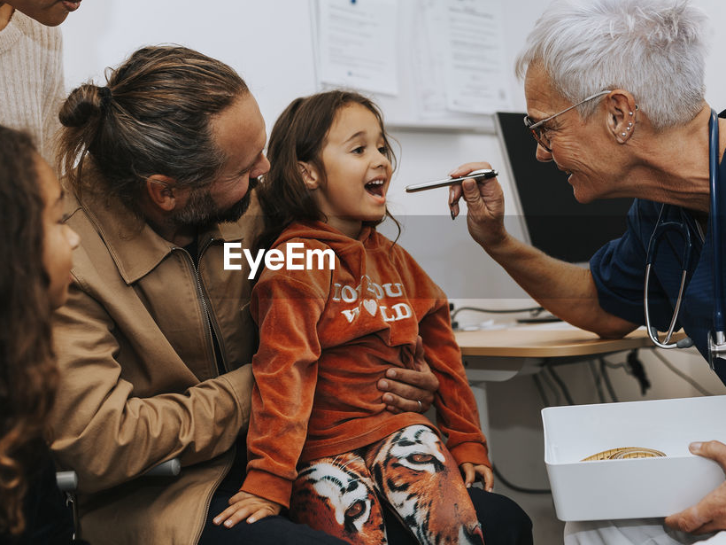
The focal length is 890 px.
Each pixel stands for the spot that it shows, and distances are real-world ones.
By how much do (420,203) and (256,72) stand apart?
1.79ft

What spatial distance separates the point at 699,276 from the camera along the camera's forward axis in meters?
1.33

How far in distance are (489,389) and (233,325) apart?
111cm

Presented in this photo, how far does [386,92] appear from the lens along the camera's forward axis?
2283 mm

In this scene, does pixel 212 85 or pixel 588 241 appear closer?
pixel 212 85

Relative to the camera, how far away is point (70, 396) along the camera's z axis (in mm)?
1188

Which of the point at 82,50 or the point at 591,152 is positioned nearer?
the point at 591,152

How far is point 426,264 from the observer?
2.31 metres

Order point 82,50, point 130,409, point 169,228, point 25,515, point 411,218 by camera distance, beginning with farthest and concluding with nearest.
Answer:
1. point 411,218
2. point 82,50
3. point 169,228
4. point 130,409
5. point 25,515

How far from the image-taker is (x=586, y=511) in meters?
1.15

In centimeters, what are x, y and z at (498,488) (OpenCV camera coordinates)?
(37, 58, 242)

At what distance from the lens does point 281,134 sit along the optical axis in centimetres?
170

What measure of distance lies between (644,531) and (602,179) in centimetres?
53

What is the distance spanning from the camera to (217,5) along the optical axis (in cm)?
207

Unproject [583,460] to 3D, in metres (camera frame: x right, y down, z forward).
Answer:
(0.30, 0.26, 1.22)

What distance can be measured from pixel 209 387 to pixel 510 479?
131 centimetres

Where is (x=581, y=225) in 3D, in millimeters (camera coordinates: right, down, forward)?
(539, -116, 2201)

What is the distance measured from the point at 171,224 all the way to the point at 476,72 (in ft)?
4.24

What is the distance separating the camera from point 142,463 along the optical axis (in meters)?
1.22

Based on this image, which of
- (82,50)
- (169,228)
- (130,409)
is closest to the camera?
(130,409)

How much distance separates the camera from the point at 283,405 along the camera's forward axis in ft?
4.36

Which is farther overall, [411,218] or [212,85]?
[411,218]

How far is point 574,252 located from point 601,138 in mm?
842
